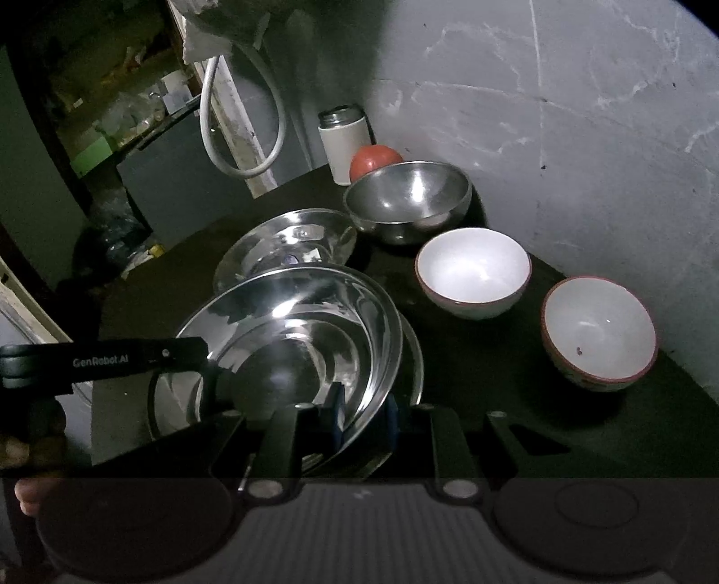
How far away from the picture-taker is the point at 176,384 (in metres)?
0.181

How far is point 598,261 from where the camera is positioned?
0.714 feet

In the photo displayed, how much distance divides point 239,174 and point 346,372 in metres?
0.555

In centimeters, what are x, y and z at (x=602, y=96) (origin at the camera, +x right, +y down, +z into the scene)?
(15.1, -13.7, 13.6)

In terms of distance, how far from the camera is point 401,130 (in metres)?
0.359

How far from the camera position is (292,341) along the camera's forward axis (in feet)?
0.709

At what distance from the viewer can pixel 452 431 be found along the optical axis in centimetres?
8.1

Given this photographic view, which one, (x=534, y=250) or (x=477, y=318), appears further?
(x=534, y=250)

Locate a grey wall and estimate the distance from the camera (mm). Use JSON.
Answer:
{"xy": [562, 135], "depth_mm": 186}

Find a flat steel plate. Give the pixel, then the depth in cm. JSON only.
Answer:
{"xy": [288, 238], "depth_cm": 37.5}

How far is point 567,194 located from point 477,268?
0.323ft

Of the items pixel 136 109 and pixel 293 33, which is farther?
pixel 136 109

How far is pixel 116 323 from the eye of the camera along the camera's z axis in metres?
0.381

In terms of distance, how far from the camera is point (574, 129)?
0.173m

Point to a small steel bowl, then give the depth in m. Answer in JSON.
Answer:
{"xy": [409, 198], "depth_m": 0.338}

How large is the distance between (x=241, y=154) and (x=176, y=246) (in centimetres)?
32.2

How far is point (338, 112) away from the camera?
1.269 ft

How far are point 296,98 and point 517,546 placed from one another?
725 mm

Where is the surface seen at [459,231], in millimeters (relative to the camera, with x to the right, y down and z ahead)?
(81, -68, 268)

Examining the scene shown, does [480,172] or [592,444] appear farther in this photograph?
[480,172]

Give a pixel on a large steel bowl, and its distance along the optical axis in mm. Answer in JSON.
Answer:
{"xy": [297, 342], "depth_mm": 215}
